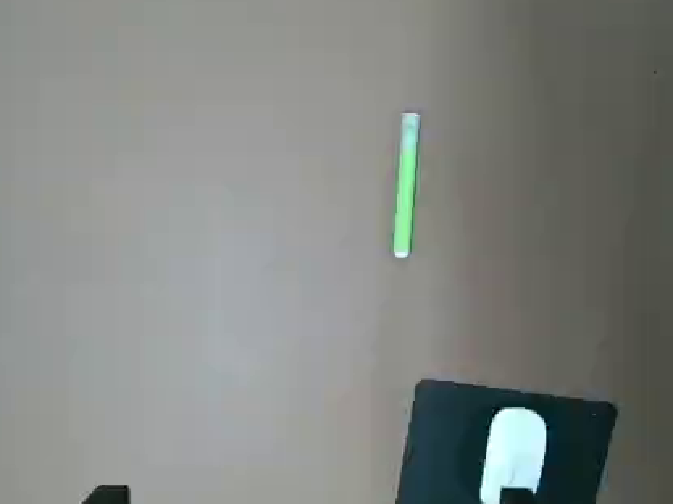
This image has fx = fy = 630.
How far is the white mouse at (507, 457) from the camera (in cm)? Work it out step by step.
Actual span ≈ 5.8 cm
Edges: (487, 454), (542, 463)
Span in the image = √((542 − 487)² + (463 − 454)²) = 56 px
Distance = focal length × actual span / span in the image = 630 × 5.8 / 56 = 65.2 cm
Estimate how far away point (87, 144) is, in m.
0.586
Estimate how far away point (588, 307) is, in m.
0.613
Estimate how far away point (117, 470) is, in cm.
65.4
